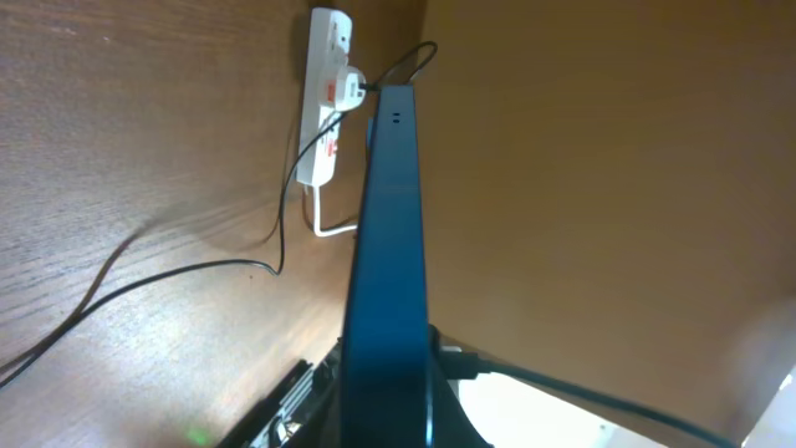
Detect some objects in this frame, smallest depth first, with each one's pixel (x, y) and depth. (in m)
white power strip: [332, 87]; 0.450 m
white power plug: [345, 91]; 0.452 m

